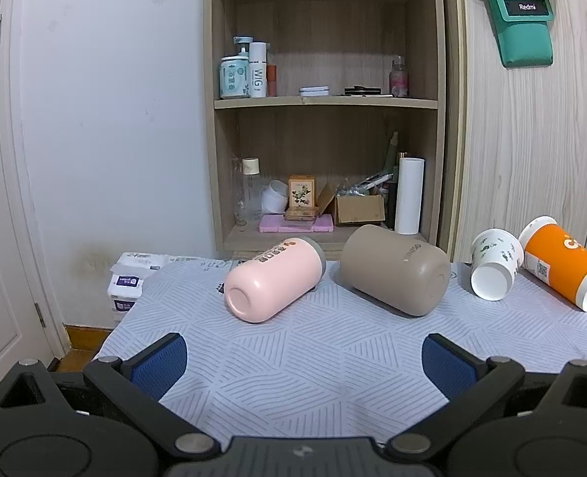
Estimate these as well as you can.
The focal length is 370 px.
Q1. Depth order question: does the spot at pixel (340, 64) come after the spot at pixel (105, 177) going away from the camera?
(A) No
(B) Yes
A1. (A) No

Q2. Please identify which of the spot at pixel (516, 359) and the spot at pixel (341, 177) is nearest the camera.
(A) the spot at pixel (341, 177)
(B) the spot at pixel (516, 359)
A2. (B) the spot at pixel (516, 359)

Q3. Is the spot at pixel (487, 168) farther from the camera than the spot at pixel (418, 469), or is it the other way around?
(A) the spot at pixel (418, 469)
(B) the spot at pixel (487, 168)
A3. (B) the spot at pixel (487, 168)

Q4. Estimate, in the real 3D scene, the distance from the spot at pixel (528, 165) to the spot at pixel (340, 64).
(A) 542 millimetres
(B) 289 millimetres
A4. (A) 542 millimetres

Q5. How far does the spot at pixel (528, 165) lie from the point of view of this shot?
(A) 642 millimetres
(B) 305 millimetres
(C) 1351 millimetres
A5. (A) 642 millimetres

